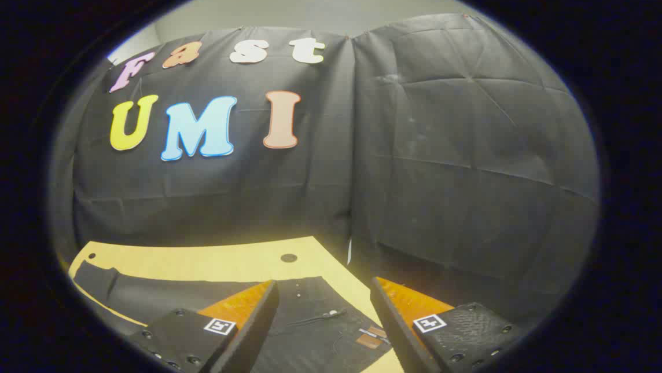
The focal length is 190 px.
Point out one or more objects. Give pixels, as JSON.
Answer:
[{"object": "jeans", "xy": [301, 331]}]

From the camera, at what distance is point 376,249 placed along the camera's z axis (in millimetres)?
787

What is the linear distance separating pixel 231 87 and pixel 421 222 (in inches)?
38.12

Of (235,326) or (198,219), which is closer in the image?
(235,326)

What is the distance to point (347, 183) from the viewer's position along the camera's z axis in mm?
907

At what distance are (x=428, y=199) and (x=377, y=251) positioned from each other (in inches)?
14.24

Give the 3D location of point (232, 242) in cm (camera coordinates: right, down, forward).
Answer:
(-37.8, 23.8, 60.7)

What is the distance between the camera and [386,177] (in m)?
0.79

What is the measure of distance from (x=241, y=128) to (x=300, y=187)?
0.37 m

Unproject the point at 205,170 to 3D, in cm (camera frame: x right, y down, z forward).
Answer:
(-45.9, -7.3, 56.4)

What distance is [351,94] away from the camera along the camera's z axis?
831 millimetres

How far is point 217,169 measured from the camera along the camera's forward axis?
0.59 metres

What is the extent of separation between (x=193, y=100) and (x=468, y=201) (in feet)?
3.52

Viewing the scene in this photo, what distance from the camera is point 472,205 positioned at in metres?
0.47

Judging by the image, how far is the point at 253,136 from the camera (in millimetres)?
660

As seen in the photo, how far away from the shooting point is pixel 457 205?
515 millimetres

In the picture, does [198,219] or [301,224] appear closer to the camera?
[198,219]

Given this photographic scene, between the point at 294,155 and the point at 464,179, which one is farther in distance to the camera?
the point at 294,155
